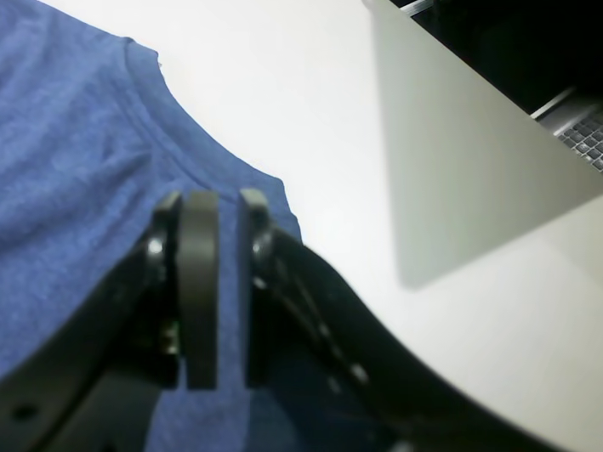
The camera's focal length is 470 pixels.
What's the camera depth reading for the point at (66,118) (centimeters)? Leave out the unit. -> 28
Which of these two is further from the camera: the point at (383,381), the point at (447,132)? -> point at (447,132)
If I'm looking through this camera, how far away is the point at (602,324) (centimeters)? Leave out the unit. -> 26
